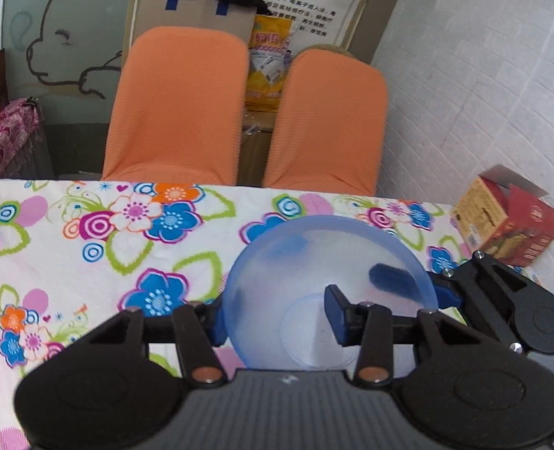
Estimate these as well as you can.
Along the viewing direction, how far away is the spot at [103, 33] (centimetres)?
85 centimetres

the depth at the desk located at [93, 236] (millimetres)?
289 millimetres

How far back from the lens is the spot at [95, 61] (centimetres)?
93 centimetres

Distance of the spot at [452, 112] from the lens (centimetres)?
73 centimetres

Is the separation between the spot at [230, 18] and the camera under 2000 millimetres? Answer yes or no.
yes

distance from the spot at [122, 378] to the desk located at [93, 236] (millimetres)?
299 millimetres

